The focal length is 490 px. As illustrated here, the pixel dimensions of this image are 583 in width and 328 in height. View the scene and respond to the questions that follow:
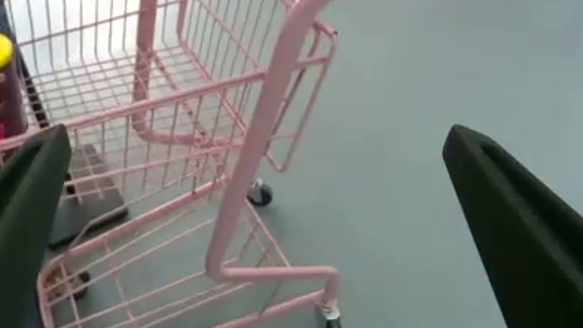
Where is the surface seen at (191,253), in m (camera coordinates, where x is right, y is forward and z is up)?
(-0.256, 1.224, -0.229)

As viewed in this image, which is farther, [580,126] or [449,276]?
[580,126]

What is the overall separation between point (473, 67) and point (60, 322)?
1.655 m

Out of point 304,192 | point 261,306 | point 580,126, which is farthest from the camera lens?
point 580,126

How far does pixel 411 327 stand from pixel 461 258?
26.0cm

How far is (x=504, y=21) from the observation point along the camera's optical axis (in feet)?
7.155

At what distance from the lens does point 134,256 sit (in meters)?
1.187

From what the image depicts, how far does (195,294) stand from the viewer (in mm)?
1133

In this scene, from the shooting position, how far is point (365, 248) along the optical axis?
133.6 centimetres

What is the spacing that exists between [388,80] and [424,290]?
81.1cm

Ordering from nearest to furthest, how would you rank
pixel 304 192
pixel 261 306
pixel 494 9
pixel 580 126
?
pixel 261 306, pixel 304 192, pixel 580 126, pixel 494 9

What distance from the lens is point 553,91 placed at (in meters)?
1.896

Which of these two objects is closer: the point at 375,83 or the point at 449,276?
the point at 449,276

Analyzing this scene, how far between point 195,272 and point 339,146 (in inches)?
24.65

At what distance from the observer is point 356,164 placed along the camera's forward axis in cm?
152.6

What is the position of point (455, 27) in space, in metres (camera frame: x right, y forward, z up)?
(0.657, 2.107, 0.557)

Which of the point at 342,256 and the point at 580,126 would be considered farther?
the point at 580,126

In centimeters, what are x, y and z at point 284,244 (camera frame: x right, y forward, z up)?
(-2.1, 130.7, -21.4)

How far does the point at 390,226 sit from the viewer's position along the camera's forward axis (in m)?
1.391

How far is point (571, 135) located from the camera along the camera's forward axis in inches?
68.88

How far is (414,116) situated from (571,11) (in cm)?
110.0

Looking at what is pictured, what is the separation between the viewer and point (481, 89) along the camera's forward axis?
1.853m

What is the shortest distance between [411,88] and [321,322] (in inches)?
38.68
